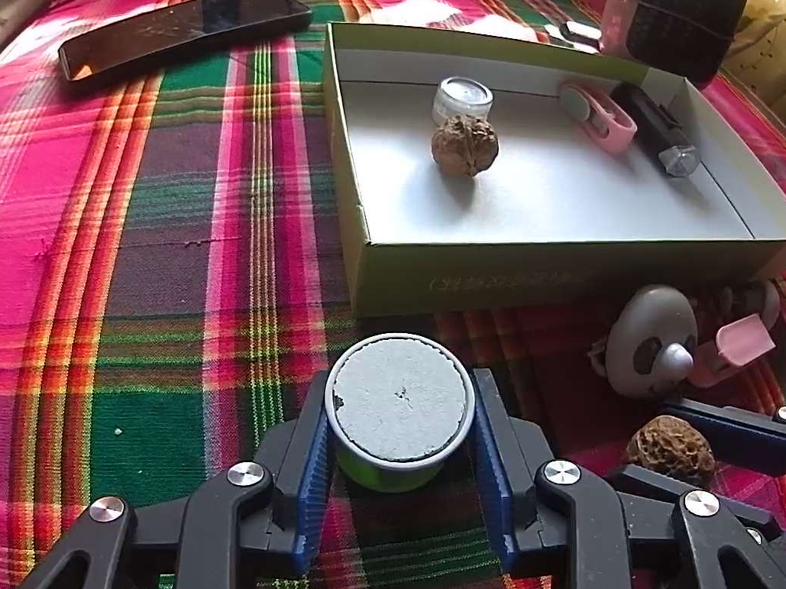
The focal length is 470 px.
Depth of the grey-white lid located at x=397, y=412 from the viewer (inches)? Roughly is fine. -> It's about 4in away.
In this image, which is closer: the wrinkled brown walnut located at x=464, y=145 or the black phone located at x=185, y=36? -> the wrinkled brown walnut
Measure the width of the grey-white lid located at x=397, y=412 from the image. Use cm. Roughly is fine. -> Approximately 3cm.
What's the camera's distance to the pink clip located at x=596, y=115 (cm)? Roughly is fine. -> Approximately 24cm.
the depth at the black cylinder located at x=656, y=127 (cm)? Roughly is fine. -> The camera is 24cm from the black cylinder located at x=656, y=127.
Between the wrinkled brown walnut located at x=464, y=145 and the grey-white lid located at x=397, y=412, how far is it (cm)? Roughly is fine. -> Around 12cm, point to point.
